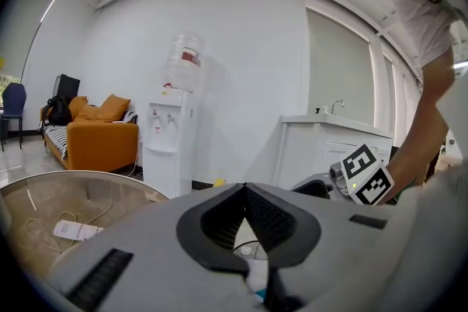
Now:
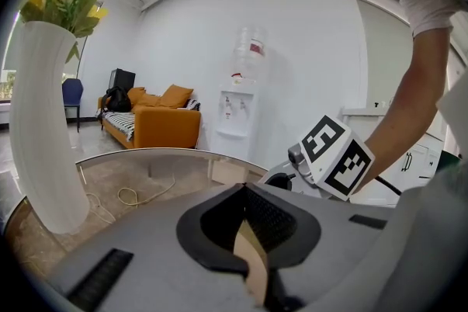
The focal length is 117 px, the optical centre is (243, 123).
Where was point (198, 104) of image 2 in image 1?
[135, 116]
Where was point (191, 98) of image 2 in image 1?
[128, 109]
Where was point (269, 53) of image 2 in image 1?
[207, 62]
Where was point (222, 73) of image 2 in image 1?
[158, 82]
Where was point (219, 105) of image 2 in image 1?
[148, 118]
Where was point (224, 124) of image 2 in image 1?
[154, 139]
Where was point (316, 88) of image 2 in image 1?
[254, 97]
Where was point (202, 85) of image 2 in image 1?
[139, 96]
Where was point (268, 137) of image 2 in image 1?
[207, 150]
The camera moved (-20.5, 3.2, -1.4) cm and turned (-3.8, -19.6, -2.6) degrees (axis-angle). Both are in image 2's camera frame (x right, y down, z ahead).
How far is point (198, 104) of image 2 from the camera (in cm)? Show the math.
Match in image 1: (135, 116)
Lens distortion: too large to triangulate
Estimated depth: about 128.3 cm
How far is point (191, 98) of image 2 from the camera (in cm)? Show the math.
Match in image 1: (128, 109)
Lens distortion: too large to triangulate
Estimated depth: about 131.6 cm
